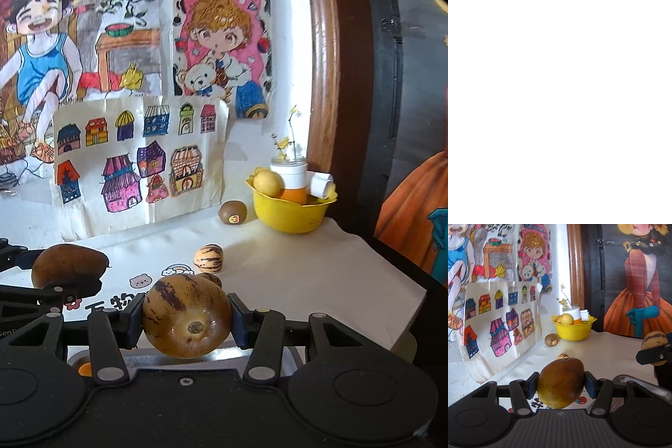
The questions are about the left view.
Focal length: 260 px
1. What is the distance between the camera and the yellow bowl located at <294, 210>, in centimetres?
About 48.5 centimetres
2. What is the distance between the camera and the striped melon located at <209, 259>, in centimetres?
About 43.1 centimetres
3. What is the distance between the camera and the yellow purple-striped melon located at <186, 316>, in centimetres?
About 10.9 centimetres
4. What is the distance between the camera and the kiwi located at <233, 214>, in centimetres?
About 57.0 centimetres
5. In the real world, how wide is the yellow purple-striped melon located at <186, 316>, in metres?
About 0.041 metres
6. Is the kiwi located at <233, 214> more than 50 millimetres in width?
Yes
